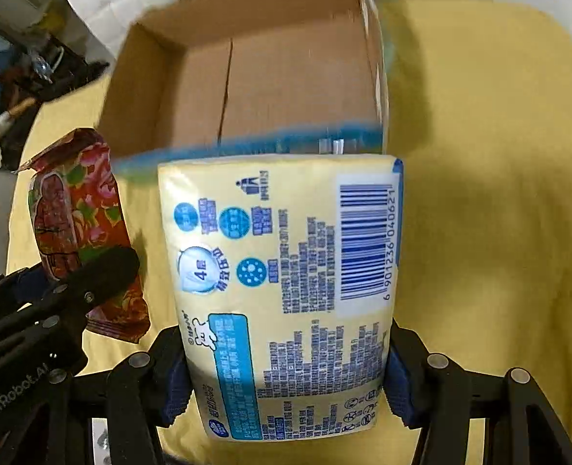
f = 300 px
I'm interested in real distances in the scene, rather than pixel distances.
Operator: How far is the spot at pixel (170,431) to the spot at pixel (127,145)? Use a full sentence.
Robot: From the spot at pixel (170,431) to the spot at pixel (127,145) it is 39.3 cm.
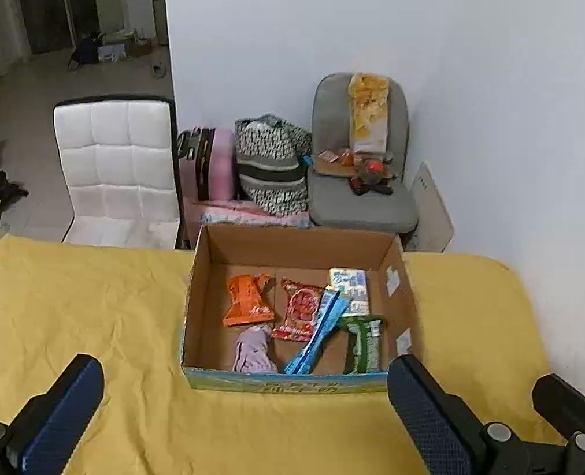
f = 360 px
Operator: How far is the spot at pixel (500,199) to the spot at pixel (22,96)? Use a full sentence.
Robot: From the spot at pixel (500,199) to the spot at pixel (22,96) it is 388.7 cm.
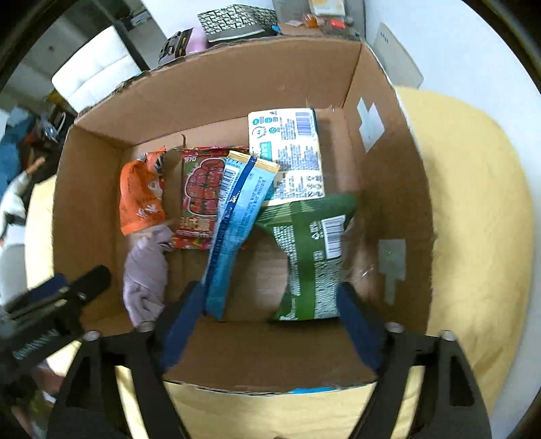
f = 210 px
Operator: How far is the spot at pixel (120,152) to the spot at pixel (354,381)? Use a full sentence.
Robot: From the spot at pixel (120,152) to the spot at pixel (354,381) it is 37.4 cm.
